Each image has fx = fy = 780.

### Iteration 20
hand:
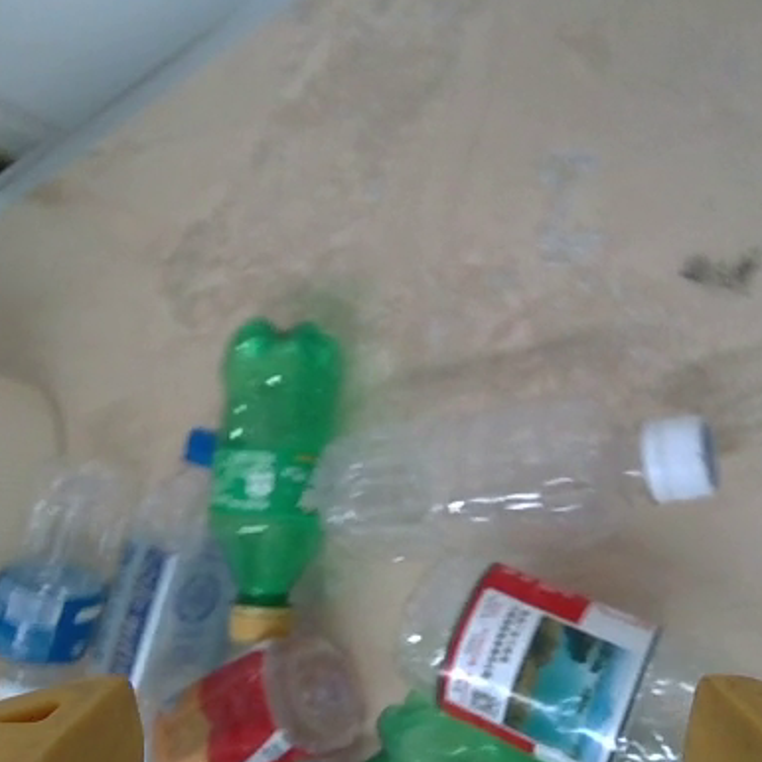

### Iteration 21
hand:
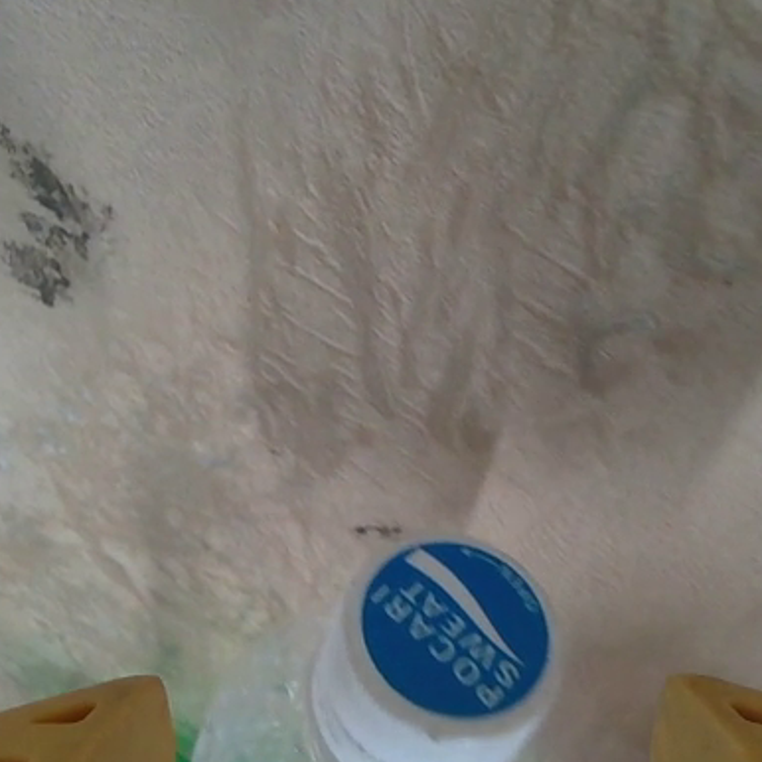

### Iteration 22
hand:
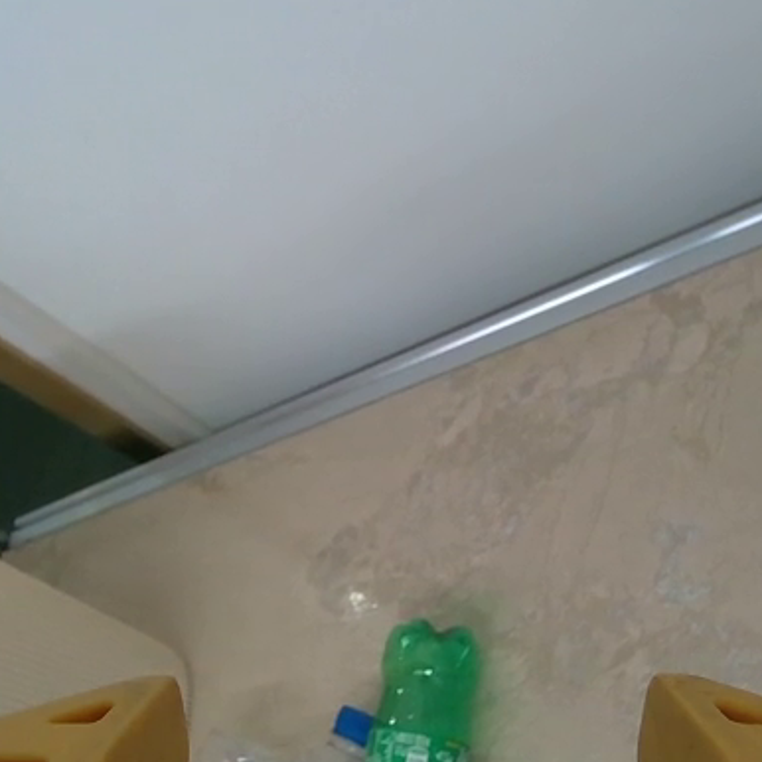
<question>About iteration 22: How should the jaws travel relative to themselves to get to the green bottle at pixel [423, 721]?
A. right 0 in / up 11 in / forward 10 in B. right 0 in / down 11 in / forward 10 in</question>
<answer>B</answer>
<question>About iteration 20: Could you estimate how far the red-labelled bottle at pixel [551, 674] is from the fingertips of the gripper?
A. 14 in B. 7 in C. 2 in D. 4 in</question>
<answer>B</answer>
